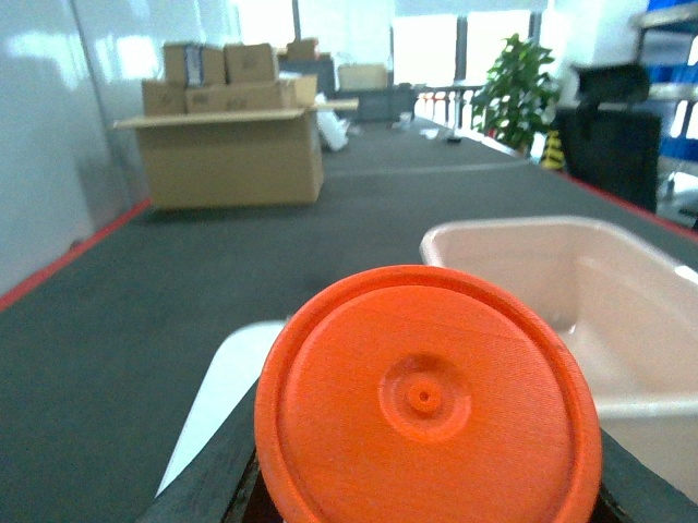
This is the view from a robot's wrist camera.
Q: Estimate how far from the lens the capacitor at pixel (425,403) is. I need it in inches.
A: 2.5 inches
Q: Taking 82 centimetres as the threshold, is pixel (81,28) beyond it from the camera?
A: yes
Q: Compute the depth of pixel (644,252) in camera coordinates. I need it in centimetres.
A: 44.7 centimetres
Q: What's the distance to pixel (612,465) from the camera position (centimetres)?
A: 6.3 centimetres
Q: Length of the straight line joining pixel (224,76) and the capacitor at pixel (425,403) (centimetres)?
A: 123.9 centimetres
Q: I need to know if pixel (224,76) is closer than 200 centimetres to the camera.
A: yes
